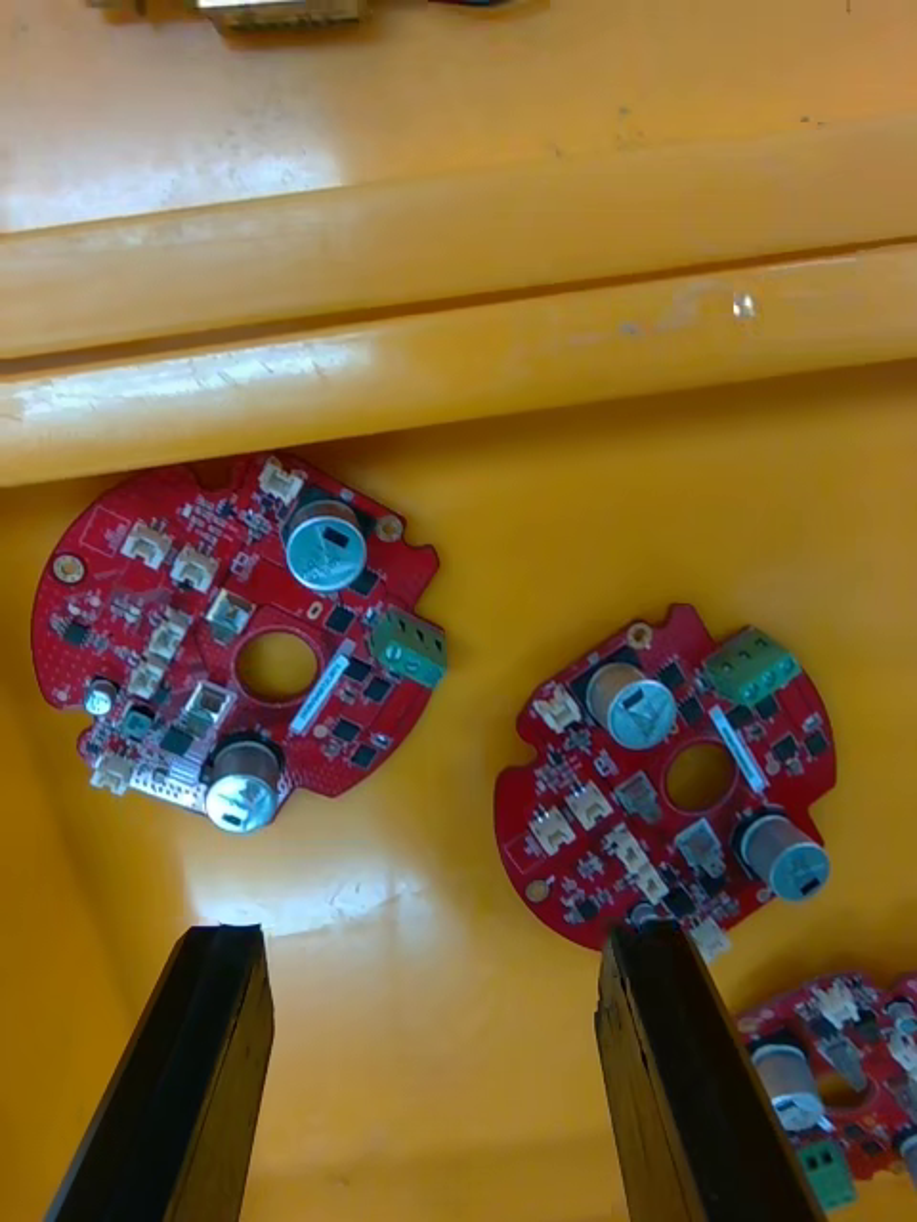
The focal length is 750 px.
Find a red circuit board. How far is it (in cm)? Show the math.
Pixel: (90, 608)
Endpoints: (35, 658), (378, 614)
Apparent size = √((378 - 35)² + (658 - 614)²) = 346 px
Actual size ≈ 7.8 cm
Distance from the camera = focal length · actual size / apparent size = 750 · 7.8 / 346 = 16.9 cm
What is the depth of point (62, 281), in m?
0.099
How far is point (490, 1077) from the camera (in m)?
0.228
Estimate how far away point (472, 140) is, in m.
0.153
